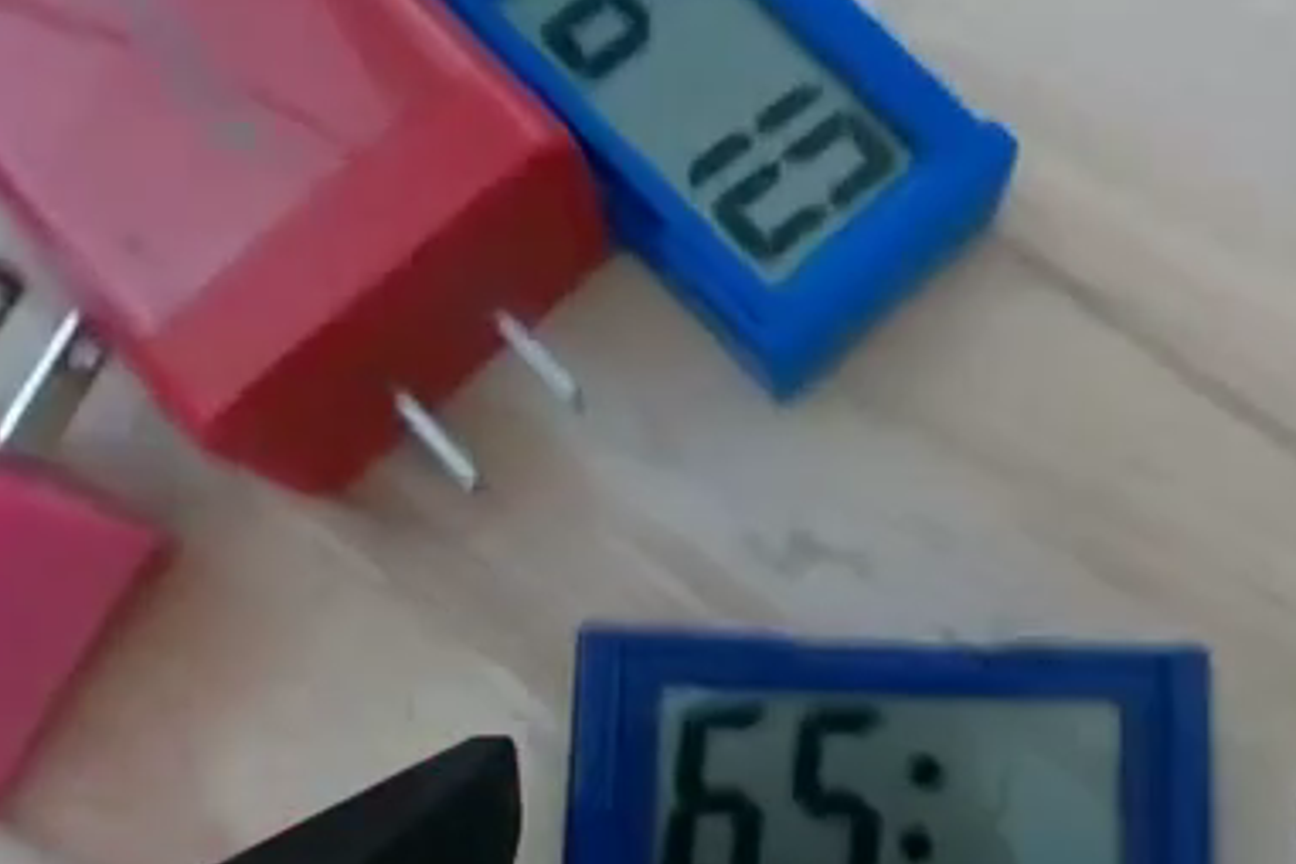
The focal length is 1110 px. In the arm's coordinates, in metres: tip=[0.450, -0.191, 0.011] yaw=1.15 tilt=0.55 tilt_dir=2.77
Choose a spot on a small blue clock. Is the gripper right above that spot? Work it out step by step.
Small blue clock: pixel (896, 807)
Going straight down, the gripper lands at: (910, 773)
Offset right in the picture ≈ -0.002 m
Offset up in the picture ≈ -0.003 m
Picture right, in the arm's axes = (cos(yaw), sin(yaw)) = (cos(1.15), sin(1.15)) = (0.408, 0.913)
Picture up, in the arm's axes = (-sin(yaw), cos(yaw)) = (-0.913, 0.408)
Move = offset right * picture right + offset up * picture up = -0.002 * (0.408, 0.913) + (-0.003) * (-0.913, 0.408) = (0.002, -0.003) m
Goal = tip + move = (0.450, -0.191) + (0.002, -0.003) = (0.452, -0.194) m
Distance to move = sqrt(0.002^2 + (-0.003)^2) = 0.004 m
Lined up (within 0.02 m)? 0.004 < 0.02, so yes
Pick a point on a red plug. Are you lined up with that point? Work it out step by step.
Red plug: pixel (222, 195)
Going straight down, the gripper lands at: (910, 773)
Offset right in the picture ≈ -0.061 m
Offset up in the picture ≈ 0.049 m
Picture right, in the arm's axes = (cos(yaw), sin(yaw)) = (cos(1.15), sin(1.15)) = (0.408, 0.913)
Picture up, in the arm's axes = (-sin(yaw), cos(yaw)) = (-0.913, 0.408)
Move = offset right * picture right + offset up * picture up = -0.061 * (0.408, 0.913) + 0.049 * (-0.913, 0.408) = (-0.070, -0.036) m
Goal = tip + move = (0.450, -0.191) + (-0.070, -0.036) = (0.380, -0.227) m
Distance to move = sqrt((-0.070)^2 + (-0.036)^2) = 0.079 m
Lined up (within 0.02 m)? 0.079 >= 0.02, so no
